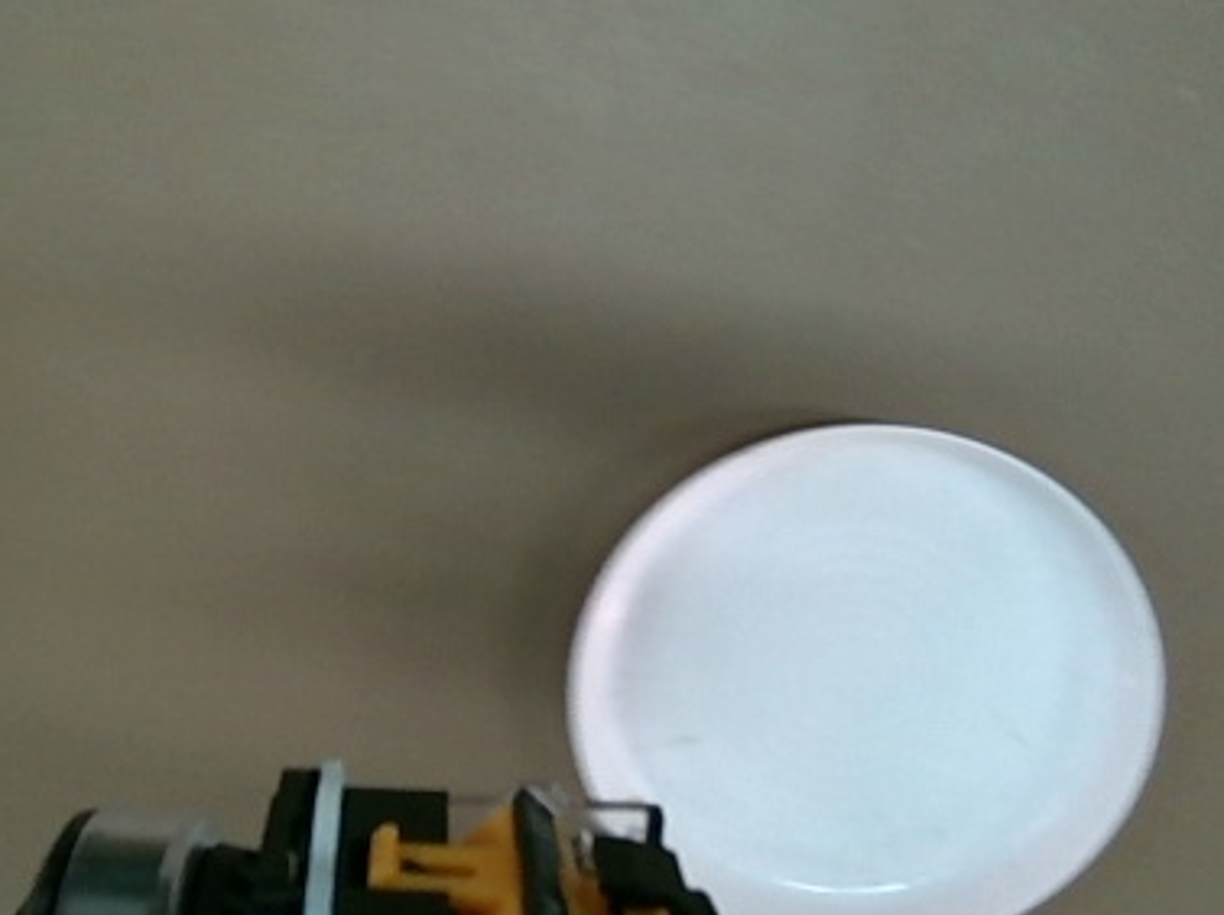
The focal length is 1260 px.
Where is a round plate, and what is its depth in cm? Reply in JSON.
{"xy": [871, 660], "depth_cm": 41.7}
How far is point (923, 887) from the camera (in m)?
0.427
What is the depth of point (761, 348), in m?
0.400
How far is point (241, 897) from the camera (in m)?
0.129
